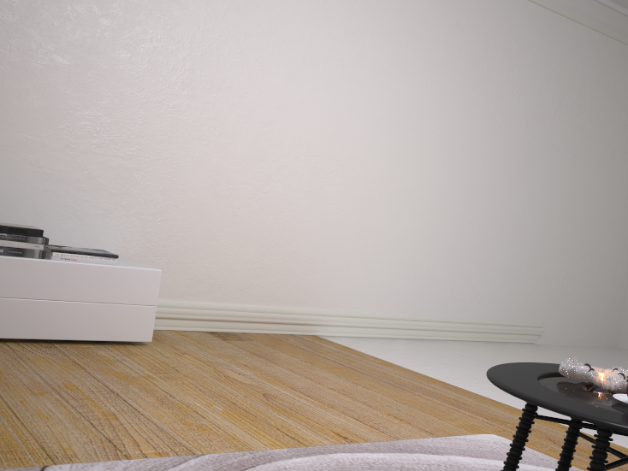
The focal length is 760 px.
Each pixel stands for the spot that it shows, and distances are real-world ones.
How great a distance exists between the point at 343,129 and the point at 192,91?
116 centimetres

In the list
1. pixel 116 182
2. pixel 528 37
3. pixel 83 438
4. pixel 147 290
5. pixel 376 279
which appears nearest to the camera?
pixel 83 438

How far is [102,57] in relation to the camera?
14.5 ft

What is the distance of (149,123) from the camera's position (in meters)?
4.62

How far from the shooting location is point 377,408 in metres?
3.44

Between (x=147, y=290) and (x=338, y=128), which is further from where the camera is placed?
(x=338, y=128)

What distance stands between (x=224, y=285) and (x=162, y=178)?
813 mm

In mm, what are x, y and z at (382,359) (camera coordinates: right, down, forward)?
(443, 795, 4841)

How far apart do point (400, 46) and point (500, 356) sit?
96.6 inches

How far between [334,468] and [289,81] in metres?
3.19

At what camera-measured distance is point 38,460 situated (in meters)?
2.26

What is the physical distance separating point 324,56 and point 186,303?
6.31 ft

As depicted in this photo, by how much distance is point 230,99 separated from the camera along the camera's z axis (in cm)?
489

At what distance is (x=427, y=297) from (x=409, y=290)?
0.66 ft

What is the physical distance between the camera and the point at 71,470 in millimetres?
2177

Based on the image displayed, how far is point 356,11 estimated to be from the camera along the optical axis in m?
5.34

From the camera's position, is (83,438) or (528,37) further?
(528,37)

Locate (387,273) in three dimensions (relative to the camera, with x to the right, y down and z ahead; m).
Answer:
(0.56, 0.29, 5.72)

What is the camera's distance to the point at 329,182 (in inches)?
211

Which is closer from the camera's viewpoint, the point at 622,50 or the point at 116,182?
the point at 116,182

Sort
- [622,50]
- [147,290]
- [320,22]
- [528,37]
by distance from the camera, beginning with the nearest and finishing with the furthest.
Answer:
1. [147,290]
2. [320,22]
3. [528,37]
4. [622,50]

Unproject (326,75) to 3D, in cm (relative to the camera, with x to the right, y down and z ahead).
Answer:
(9, -111, 526)

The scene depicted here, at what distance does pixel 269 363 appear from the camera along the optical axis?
4150mm
